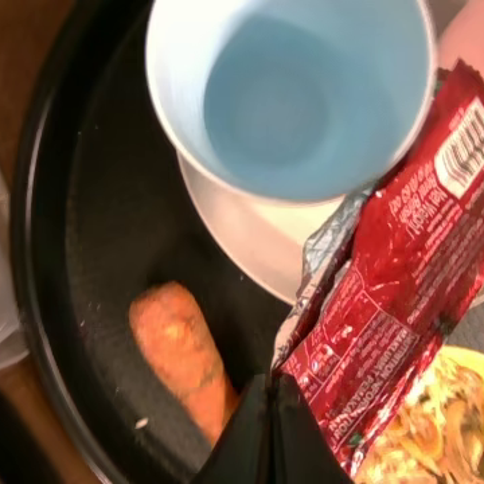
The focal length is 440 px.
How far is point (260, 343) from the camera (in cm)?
21.5
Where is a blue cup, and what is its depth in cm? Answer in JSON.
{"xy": [292, 79], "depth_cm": 18.4}
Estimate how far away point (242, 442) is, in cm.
6.5
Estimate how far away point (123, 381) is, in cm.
21.1
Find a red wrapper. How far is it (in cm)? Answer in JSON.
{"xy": [447, 213], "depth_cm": 12.0}
